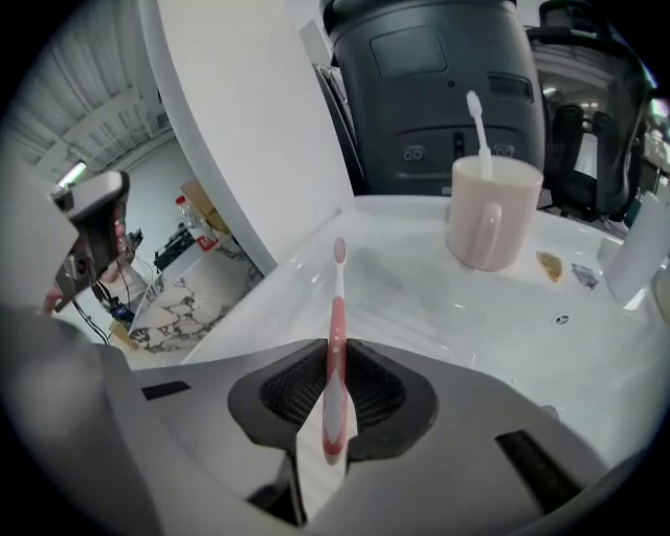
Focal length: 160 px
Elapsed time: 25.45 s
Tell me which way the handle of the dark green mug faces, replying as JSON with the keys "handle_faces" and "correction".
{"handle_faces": "toward the camera", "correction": "The mug is pale pink, not dark green."}
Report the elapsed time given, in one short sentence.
The elapsed time is 25.45 s.
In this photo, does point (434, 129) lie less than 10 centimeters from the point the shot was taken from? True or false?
false
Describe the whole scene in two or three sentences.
A gripper with dark pads holds a pink and white toothbrush over a glossy white basin. A light-coloured mug with another toothbrush in it stands near the far edge, with dark chairs behind it. A marble-patterned surface with a bottle on it is visible to the left.
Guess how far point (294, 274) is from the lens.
roughly 21.7 centimeters
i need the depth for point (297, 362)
roughly 7.1 centimeters
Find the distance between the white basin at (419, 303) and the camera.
roughly 18.4 centimeters
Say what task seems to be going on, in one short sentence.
The gripper seems to be moving a toothbrush, probably to put it in the mug.
